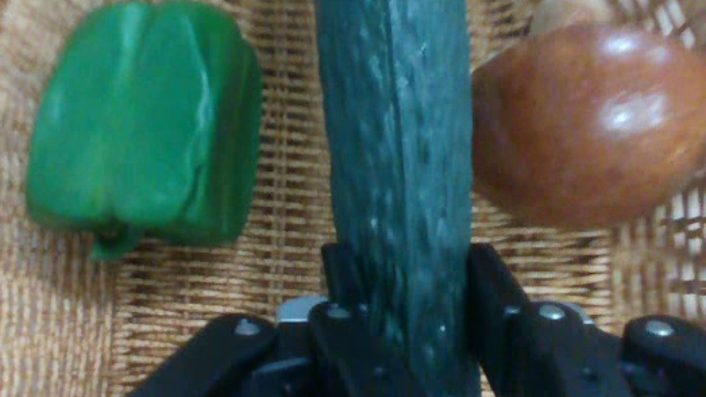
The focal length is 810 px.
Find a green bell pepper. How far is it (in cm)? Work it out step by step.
Position in the image: (146, 122)
Edge pixels: (135, 245), (155, 3)
Span in pixels = √((155 - 135)² + (245 - 3)²) = 243 px
Physical span ≈ 8.4 cm
Distance = focal length × physical span / span in pixels = 810 × 8.4 / 243 = 28.0 cm
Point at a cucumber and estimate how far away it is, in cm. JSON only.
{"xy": [389, 61], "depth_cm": 16.5}
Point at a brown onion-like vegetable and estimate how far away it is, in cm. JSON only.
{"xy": [585, 135], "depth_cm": 22.6}
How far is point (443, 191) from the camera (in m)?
0.167
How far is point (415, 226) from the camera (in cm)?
16.5
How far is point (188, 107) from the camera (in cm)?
26.1
